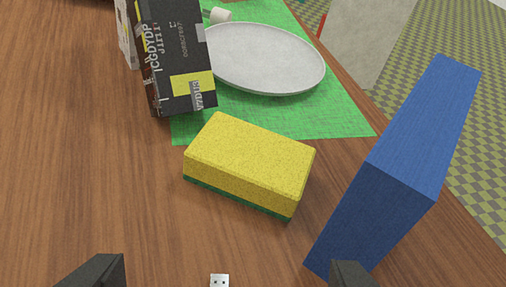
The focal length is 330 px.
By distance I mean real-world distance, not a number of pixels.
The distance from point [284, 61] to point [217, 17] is 12 cm.
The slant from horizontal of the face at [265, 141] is 0°.
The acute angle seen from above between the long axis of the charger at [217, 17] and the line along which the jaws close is 17°.
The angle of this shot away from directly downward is 47°.
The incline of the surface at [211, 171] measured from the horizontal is 90°.
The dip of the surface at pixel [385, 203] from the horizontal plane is 90°.
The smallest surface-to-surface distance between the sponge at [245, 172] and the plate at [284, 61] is 7 cm.
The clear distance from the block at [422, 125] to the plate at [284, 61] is 10 cm.
